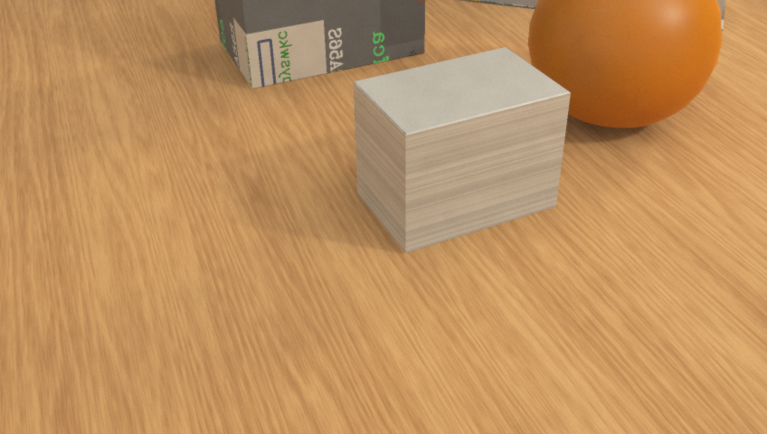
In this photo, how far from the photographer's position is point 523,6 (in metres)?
0.509

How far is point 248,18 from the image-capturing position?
1.335 ft

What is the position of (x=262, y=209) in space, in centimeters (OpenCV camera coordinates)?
(-4.9, -0.3, 34.3)

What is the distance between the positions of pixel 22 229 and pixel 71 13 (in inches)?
8.87

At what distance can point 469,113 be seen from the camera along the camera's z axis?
0.299m

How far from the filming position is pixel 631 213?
13.26 inches

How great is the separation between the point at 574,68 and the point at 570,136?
0.041m

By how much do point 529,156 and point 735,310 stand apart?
0.090 meters

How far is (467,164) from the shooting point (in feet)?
1.008

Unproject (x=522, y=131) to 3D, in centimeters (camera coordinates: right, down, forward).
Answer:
(5.1, -3.1, 31.1)

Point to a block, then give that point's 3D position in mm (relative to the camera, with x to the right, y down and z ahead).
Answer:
(459, 146), at (27, -25, 301)

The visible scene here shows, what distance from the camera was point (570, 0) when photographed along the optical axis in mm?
353

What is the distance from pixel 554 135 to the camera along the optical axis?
31.9cm

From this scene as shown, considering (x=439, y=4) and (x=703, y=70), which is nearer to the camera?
(x=703, y=70)

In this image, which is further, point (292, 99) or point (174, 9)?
point (174, 9)

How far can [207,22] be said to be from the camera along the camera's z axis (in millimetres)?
499

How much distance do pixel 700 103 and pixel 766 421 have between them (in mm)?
200

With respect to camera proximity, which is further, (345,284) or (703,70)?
(703,70)
